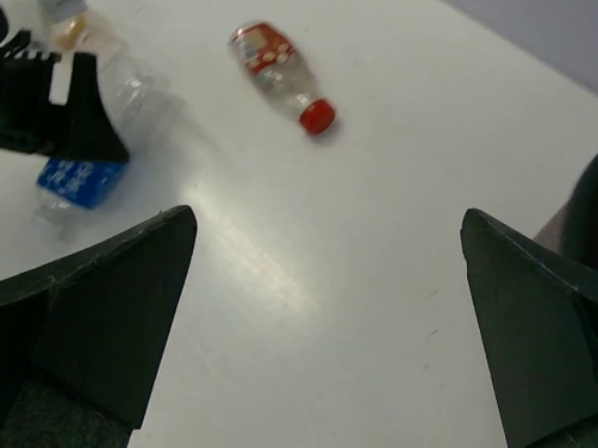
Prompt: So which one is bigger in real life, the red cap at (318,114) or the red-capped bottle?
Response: the red-capped bottle

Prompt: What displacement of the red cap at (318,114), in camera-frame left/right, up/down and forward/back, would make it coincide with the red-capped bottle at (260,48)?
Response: left by 2.6 in / up by 3.0 in / forward by 1.1 in

